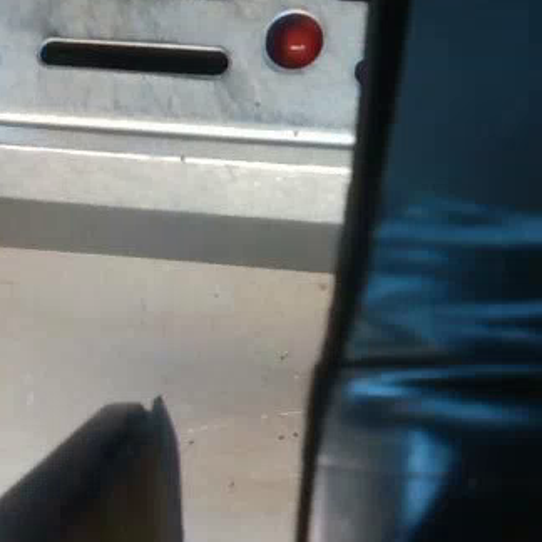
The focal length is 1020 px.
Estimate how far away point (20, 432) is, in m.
0.242
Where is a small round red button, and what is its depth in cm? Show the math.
Pixel: (295, 40)
Endpoints: (294, 10), (294, 69)
Size in pixels = 69 - 10 = 59 px
Real size ≈ 1.1 cm
Depth = focal length × real size / size in pixels = 1020 × 1.1 / 59 = 19.0 cm
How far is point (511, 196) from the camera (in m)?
0.077
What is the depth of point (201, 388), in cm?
23.9
